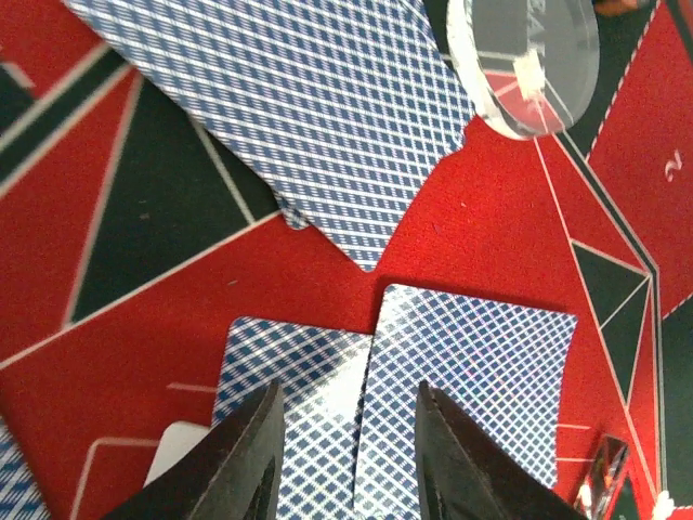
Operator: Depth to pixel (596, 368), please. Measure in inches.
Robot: 6.6 inches
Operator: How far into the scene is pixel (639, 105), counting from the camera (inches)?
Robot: 6.8 inches
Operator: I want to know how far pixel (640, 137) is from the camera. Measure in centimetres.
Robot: 17.5 centimetres
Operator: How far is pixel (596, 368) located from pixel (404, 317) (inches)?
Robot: 3.9 inches
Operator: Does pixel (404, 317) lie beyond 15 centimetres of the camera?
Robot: no
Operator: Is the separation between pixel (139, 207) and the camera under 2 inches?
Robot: no
